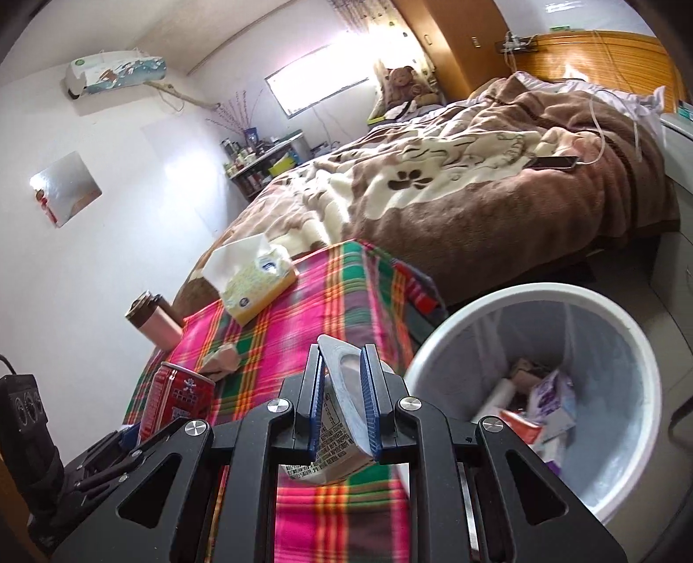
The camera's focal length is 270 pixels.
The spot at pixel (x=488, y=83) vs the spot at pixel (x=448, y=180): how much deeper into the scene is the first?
The spot at pixel (x=488, y=83) is farther by 615 millimeters.
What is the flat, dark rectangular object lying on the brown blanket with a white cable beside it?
It is a mobile phone.
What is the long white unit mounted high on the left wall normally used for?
It is normally used for cooling the air in a room.
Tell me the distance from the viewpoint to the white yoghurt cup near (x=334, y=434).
The depth is 95 millimeters.
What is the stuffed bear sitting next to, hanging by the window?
A patterned curtain
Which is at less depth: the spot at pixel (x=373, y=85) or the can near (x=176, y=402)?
Closer: the can near (x=176, y=402)
